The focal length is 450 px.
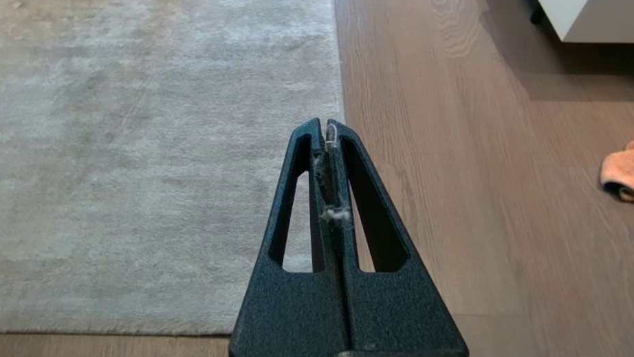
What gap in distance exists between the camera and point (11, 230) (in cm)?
77.0

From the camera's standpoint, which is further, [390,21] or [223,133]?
[390,21]

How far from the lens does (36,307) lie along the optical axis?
27.56 inches

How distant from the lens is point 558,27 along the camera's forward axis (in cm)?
101.3

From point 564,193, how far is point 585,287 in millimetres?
192

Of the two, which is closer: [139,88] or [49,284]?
[49,284]

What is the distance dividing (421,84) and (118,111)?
27.04 inches

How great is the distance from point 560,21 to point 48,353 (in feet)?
3.893

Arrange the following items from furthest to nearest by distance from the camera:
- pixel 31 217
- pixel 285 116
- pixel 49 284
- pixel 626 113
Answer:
pixel 626 113 → pixel 285 116 → pixel 31 217 → pixel 49 284

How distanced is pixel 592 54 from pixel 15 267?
1.351 meters

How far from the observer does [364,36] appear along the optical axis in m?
1.133

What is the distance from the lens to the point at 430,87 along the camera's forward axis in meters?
1.046

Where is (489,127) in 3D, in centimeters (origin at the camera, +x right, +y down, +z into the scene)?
(37.1, -11.0, 98.7)

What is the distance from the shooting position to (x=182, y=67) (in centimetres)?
102.6

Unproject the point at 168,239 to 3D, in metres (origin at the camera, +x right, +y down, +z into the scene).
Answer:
(-0.265, 0.108, 0.781)

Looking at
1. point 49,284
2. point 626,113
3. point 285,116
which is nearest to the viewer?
point 49,284

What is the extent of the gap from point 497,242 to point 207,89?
675mm

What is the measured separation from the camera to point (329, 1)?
1.209 meters

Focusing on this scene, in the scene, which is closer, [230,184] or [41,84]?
[230,184]

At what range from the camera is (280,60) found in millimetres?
1060

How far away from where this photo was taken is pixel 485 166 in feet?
3.044

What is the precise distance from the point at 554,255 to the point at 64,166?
937 millimetres

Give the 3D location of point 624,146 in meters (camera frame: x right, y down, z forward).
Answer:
(0.649, -0.068, 0.983)
